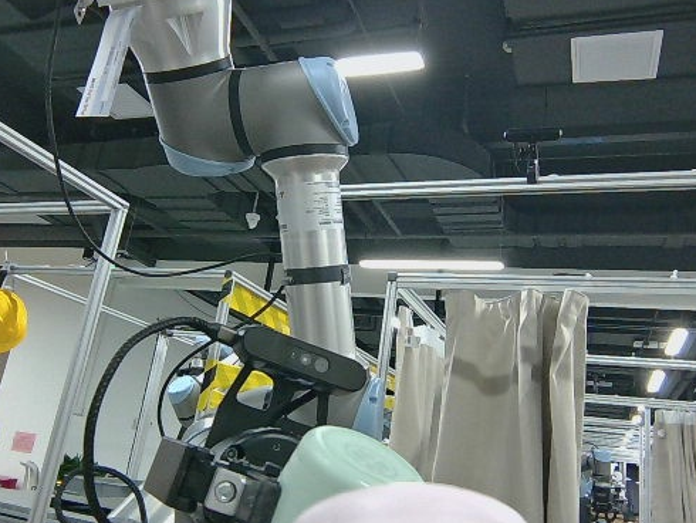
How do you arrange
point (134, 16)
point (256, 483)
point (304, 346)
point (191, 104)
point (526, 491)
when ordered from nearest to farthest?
1. point (256, 483)
2. point (304, 346)
3. point (134, 16)
4. point (191, 104)
5. point (526, 491)

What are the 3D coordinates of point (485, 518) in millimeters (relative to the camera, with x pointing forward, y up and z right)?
(191, -74, 40)

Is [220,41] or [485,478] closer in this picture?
[220,41]

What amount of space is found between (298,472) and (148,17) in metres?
0.628

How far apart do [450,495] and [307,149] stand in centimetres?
65.7

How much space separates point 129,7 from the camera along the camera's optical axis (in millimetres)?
752

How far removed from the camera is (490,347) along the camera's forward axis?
78.84 inches

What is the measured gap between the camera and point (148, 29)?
76.7 centimetres

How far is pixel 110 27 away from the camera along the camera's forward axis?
75.4cm

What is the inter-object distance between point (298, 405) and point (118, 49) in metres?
0.488

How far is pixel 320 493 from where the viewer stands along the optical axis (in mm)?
291

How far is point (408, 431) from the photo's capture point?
2340 millimetres

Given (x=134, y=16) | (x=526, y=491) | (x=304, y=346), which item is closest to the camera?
(x=304, y=346)

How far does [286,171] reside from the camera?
0.822 m

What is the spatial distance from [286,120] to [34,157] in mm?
1054

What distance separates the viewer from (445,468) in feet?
6.326

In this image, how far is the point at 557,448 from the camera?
5.743 feet

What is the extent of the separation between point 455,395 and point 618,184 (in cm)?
86.3

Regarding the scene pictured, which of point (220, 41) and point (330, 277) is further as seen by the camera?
point (220, 41)

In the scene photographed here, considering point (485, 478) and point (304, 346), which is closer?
point (304, 346)

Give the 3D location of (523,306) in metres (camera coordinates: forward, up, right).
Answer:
(1.940, -0.132, 0.518)

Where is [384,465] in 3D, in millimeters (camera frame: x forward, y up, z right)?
(327, -101, 18)

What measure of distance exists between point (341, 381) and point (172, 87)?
1.617 ft
